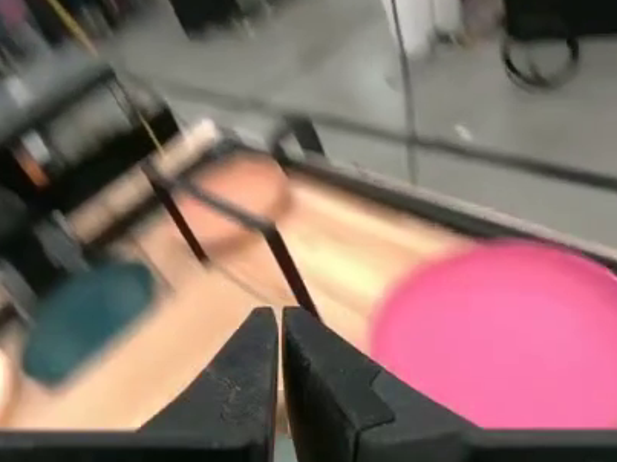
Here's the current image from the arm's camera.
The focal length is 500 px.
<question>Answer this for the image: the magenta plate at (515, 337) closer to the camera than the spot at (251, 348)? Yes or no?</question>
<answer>no</answer>
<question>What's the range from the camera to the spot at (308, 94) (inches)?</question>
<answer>about 118.7in</answer>
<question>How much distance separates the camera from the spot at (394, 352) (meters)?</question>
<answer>about 0.434m</answer>
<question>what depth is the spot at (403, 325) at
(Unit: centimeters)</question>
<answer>about 45.4cm</answer>
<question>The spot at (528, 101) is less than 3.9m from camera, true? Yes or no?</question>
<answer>yes</answer>
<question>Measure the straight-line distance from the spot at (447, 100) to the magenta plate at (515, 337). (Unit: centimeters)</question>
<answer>about 218.6cm</answer>
